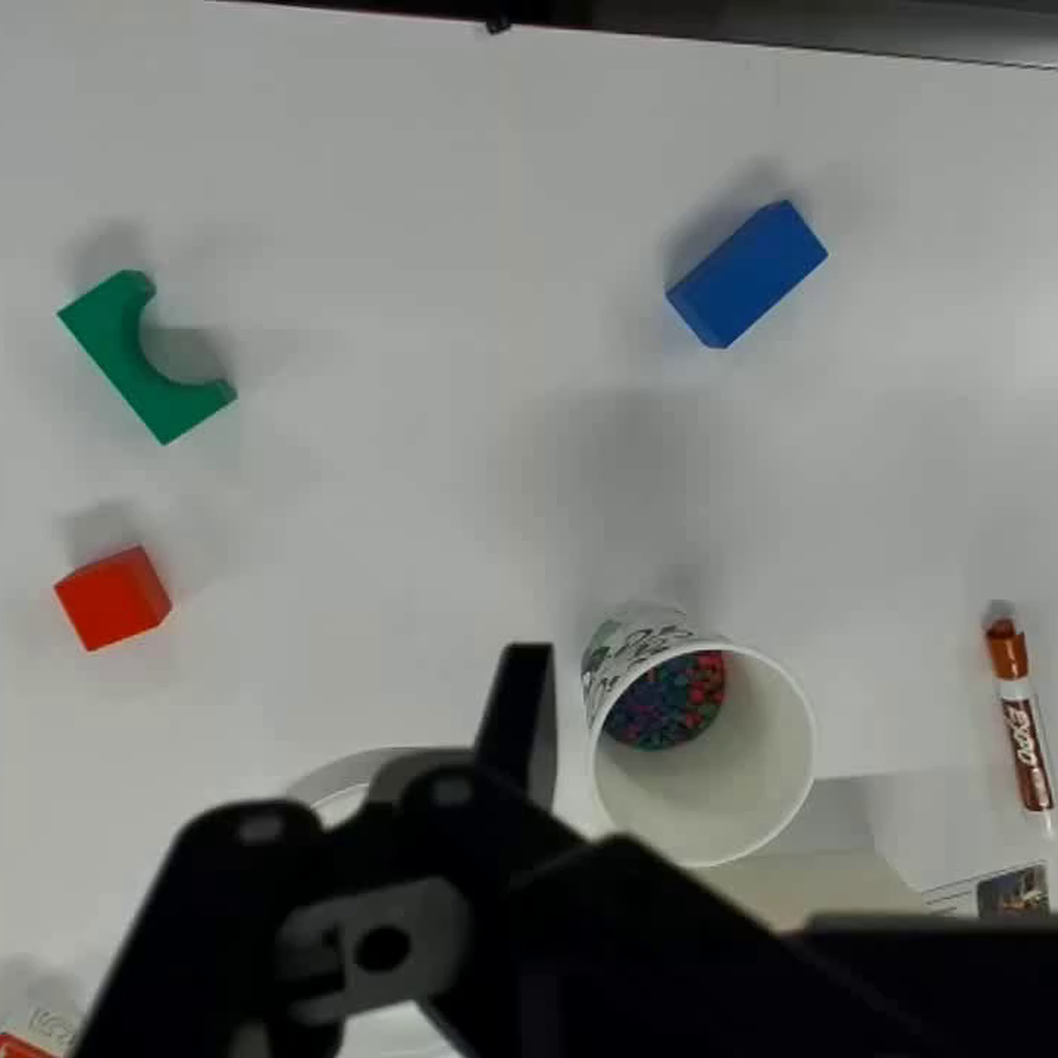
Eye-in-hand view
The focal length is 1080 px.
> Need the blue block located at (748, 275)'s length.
6.5 centimetres.
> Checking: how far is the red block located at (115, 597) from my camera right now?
43.3 centimetres.
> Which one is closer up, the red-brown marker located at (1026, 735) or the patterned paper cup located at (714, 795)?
The patterned paper cup.
